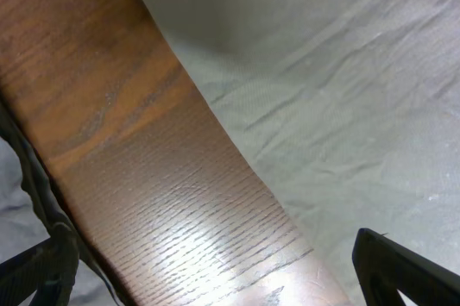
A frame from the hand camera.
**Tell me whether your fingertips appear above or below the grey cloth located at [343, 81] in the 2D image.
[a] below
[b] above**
[a]

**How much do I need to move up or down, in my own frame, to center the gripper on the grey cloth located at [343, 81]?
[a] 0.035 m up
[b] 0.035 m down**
[a]

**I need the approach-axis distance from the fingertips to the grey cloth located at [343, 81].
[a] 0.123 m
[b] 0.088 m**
[a]

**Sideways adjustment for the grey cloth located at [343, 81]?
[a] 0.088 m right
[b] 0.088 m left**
[a]

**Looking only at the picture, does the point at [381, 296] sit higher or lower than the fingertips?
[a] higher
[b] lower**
[b]

